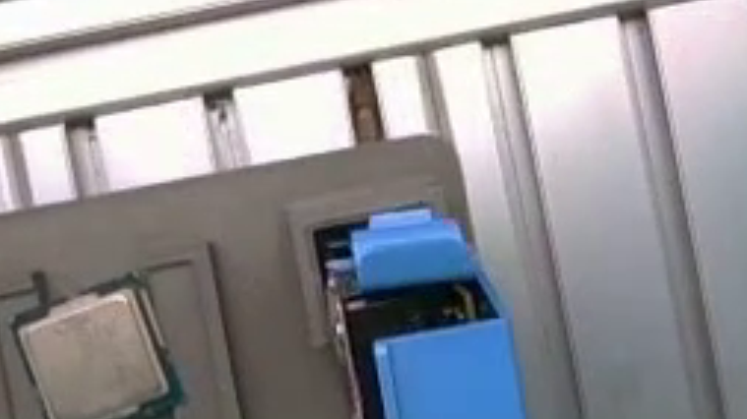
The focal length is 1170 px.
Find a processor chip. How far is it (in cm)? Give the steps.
Pixel: (93, 346)
Endpoints: (33, 382), (162, 339)
Size in the image = sqrt((162 - 33)**2 + (382 - 339)**2) = 136 px
Physical size ~ 3.6 cm
Depth = focal length * physical size / size in the image = 1170 * 3.6 / 136 = 31.0 cm
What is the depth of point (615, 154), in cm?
33.3
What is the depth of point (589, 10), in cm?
33.2
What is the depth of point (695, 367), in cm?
33.4
